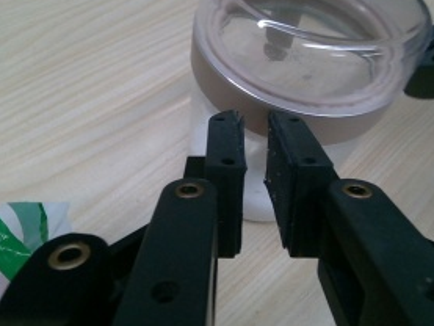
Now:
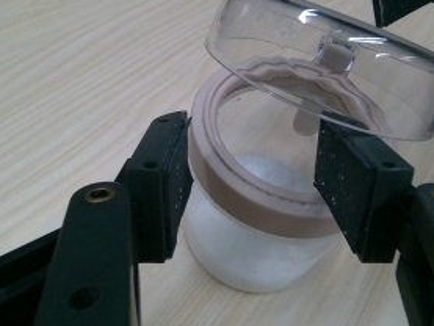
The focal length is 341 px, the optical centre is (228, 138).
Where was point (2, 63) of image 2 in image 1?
[79, 5]
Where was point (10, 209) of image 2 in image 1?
[77, 145]
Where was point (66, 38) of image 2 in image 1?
out of view
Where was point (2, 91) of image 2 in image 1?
[77, 32]
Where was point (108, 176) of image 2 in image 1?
[173, 127]
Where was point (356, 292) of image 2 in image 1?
hidden
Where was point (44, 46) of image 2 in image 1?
out of view
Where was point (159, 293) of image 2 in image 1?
hidden
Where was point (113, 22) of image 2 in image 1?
out of view
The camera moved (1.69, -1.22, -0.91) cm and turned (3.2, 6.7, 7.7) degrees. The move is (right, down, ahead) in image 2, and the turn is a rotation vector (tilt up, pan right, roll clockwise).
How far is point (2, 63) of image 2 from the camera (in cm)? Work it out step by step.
In image 1: (79, 5)
Lens distortion: small
Corrected for the turn = (79, 5) rotated by (-3.2, -6.7, -7.7) degrees = (16, 43)
Disparity in y = 43 - 63 = -20 px
Pixels from centre = 43 - 138 = -95 px
Depth = (focal length * move down - pixels from centre * move ahead) / disparity = (341 * (-1.22) - (-95) * (-0.91)) / (-20) = (-416.02 - 86.45) / (-20) = -502.47 / (-20) = 25.1 cm
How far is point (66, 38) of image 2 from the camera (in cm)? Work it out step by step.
In image 1: out of view, so can't triangulate
Estimated depth ≈ 28.4 cm
